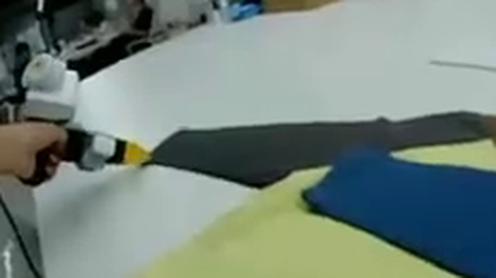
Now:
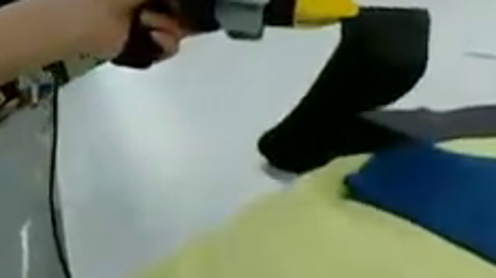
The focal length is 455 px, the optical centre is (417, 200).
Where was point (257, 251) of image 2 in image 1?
[221, 265]
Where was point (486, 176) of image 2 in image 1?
[439, 183]
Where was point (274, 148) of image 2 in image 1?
[235, 164]
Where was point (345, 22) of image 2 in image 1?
moved
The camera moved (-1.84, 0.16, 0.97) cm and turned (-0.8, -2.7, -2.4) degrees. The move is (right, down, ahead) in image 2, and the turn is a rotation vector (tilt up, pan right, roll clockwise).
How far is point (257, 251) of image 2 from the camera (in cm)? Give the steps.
Match in image 1: (221, 265)
Lens distortion: too large to triangulate
Estimated depth ≈ 31.2 cm
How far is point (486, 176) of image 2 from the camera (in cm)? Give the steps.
Match in image 1: (439, 183)
Lens distortion: small
With the camera's turn undone = (439, 183) rotated by (0.8, 2.7, 2.4) degrees = (461, 178)
Parallax in x = 461 − 486 = -25 px
Pixels from centre = 461 − 417 = 44 px
Depth = (focal length × move right − pixels from centre × move ahead) / parallax = (455 × (-1.84) − 44 × 0.97) / (-25) = (-837.2 − 42.68) / (-25) = -879.88 / (-25) = 35.2 cm
